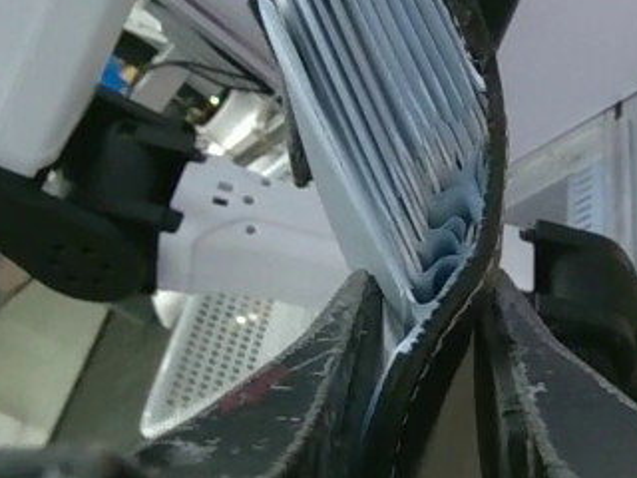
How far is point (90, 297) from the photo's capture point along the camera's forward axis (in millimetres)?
476

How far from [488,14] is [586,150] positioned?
0.570 m

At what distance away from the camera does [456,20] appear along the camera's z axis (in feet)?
0.358

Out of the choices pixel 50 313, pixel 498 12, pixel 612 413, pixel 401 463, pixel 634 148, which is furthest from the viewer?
pixel 50 313

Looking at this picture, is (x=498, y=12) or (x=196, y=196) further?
(x=196, y=196)

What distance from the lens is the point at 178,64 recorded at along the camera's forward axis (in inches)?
30.81

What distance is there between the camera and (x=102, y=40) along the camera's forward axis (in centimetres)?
37.9

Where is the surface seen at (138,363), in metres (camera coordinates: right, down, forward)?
(-0.739, 0.517, 3.865)

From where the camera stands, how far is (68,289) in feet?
1.551

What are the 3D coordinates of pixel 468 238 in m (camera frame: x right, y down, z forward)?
(0.020, 0.000, 0.114)

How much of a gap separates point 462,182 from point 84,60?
30.5 cm

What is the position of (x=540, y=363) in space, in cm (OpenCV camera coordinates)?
(2.6, 1.4, 9.8)

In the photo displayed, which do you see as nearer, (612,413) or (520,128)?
(612,413)

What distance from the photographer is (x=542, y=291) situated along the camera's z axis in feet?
1.552

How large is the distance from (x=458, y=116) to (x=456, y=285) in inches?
0.88

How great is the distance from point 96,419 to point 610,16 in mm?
3550

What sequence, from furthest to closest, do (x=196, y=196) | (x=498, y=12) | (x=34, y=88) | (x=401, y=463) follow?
(x=196, y=196), (x=34, y=88), (x=498, y=12), (x=401, y=463)

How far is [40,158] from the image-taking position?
425 mm

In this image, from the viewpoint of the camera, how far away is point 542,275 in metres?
0.476

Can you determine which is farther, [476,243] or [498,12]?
[498,12]

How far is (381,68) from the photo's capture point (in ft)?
0.369

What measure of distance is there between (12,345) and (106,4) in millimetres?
4339

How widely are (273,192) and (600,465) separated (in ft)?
1.325
